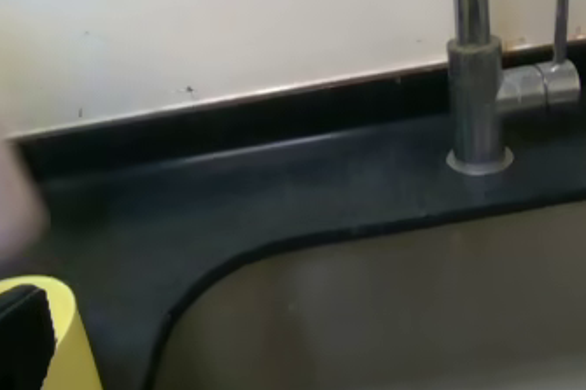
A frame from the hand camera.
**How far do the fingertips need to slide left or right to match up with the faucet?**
Around 11.4 centimetres to the right.

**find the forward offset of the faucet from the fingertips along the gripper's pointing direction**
Approximately 30.7 centimetres.

